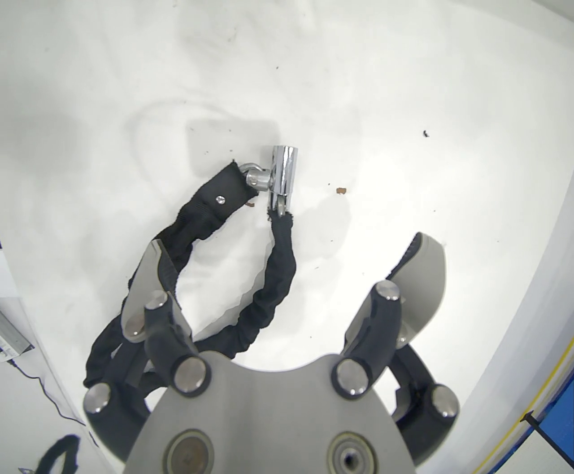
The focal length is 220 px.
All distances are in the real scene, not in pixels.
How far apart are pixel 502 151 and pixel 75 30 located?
373 millimetres

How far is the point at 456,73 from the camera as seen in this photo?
0.555 feet

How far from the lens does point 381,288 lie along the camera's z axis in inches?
3.35

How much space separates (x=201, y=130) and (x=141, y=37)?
0.224 ft

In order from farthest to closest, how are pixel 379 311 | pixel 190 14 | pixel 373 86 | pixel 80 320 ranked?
1. pixel 80 320
2. pixel 373 86
3. pixel 190 14
4. pixel 379 311

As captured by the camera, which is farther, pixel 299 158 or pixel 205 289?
pixel 205 289

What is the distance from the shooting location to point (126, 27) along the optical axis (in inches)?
5.22

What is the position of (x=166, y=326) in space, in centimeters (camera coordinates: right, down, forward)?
(-4.0, 3.5, 7.5)

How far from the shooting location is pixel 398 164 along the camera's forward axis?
18.9 cm

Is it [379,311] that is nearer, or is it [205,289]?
[379,311]

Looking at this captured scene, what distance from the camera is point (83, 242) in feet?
0.58

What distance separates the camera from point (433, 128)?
0.600ft

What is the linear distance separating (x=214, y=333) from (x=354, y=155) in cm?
21.8

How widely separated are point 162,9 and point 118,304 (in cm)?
23.7

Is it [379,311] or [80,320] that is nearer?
[379,311]

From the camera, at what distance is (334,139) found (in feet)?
0.57

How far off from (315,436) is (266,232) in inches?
6.07

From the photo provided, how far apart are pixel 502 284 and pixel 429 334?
0.12m

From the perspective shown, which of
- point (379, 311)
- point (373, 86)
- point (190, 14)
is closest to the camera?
point (379, 311)

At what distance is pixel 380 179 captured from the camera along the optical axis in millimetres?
192

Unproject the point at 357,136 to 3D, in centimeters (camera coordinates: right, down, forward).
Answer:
(6.5, -7.6, 17.7)

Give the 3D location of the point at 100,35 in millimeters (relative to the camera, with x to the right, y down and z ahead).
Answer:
(-119, -129, 132)

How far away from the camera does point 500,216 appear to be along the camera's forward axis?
0.23m
